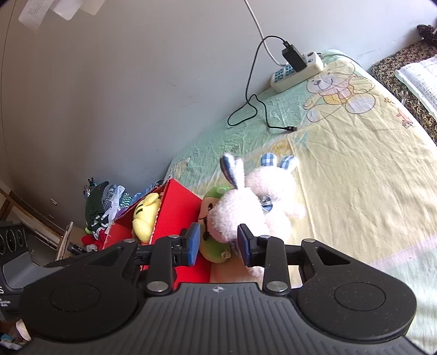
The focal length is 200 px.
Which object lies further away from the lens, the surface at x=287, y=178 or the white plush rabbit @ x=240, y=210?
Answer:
The surface at x=287, y=178 is more distant.
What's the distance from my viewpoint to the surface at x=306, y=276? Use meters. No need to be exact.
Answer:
About 0.07 m from the camera.
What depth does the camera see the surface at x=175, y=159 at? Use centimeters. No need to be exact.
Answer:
It's roughly 85 cm from the lens.
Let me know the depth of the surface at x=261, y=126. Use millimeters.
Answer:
506 mm.
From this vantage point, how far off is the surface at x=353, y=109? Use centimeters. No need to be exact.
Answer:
Looks like 30 cm.
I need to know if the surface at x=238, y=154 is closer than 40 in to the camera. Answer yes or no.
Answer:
yes
